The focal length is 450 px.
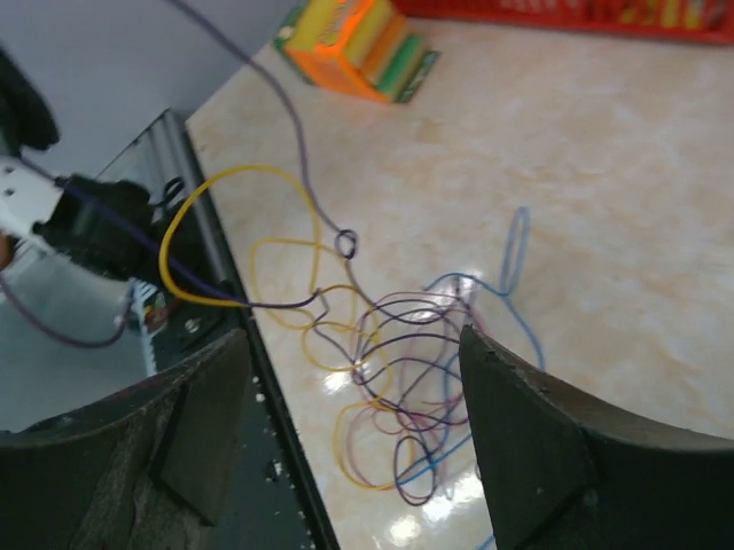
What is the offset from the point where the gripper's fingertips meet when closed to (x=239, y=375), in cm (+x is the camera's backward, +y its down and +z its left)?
(1.4, 0.9, 3.5)

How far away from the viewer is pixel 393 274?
38.9 centimetres

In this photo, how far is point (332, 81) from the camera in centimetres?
49.1

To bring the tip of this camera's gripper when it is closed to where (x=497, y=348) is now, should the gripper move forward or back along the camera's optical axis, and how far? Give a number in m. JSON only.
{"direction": "back", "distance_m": 0.024}

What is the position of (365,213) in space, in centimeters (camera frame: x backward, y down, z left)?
(-42.9, -6.2, 0.2)

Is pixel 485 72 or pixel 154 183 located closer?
pixel 485 72

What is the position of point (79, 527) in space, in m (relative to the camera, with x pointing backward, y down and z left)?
(-0.061, 0.034, 0.039)

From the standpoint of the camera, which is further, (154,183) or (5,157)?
(154,183)

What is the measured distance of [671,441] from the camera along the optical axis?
0.212ft

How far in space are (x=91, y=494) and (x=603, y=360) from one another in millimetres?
298

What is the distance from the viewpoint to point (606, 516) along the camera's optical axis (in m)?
0.064

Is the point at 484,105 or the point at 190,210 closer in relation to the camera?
the point at 484,105

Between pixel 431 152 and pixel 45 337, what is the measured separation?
584 mm

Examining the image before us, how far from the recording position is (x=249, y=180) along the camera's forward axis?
532 mm

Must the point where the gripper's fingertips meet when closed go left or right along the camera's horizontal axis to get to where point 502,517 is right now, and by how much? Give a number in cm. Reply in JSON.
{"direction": "right", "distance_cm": 3.6}

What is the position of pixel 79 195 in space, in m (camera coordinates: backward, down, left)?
(-0.395, -0.074, 0.255)

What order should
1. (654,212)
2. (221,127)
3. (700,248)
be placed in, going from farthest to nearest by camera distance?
(221,127) → (654,212) → (700,248)

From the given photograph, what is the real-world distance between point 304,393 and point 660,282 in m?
0.282

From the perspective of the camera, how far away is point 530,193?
0.355 m

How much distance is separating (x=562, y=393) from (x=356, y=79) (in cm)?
42.3

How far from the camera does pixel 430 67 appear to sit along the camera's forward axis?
453 mm

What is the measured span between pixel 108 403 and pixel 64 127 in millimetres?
713

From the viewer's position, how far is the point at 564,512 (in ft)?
0.248

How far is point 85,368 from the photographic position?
55.1 cm

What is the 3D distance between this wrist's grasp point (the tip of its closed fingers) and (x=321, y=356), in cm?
25.3

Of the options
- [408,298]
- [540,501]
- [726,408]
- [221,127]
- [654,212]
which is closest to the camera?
[540,501]

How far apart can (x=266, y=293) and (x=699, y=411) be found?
1.175ft
